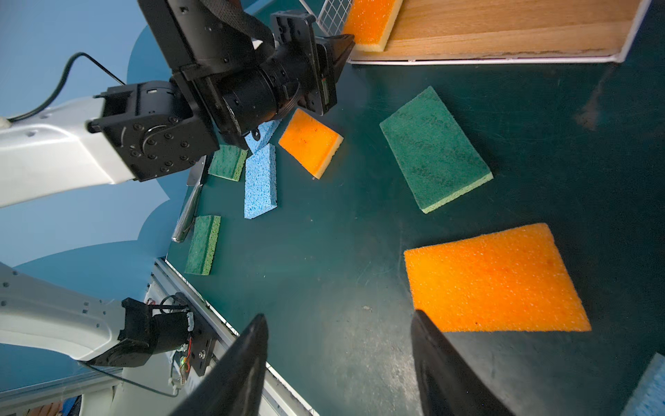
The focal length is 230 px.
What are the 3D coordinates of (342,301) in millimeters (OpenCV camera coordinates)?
(12, 122, 289)

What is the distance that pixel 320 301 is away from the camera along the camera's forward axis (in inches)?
12.14

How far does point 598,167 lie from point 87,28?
92.7cm

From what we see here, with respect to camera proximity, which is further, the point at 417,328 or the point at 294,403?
the point at 294,403

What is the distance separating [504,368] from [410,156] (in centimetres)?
19.1

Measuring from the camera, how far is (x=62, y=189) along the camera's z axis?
0.208 m

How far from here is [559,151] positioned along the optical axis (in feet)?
0.649

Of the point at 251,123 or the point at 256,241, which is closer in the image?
the point at 251,123

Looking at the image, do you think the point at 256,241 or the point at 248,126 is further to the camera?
the point at 256,241

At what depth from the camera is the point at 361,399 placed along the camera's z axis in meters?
0.248

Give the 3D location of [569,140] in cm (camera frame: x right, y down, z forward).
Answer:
(20.0, -4.3, 19.6)

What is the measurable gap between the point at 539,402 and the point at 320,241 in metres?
0.248

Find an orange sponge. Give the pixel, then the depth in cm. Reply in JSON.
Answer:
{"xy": [371, 19], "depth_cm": 32.6}

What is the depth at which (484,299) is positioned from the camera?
19.0cm

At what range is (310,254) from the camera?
0.338m

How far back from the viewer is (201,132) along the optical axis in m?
0.209

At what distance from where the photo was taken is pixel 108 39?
0.570 meters
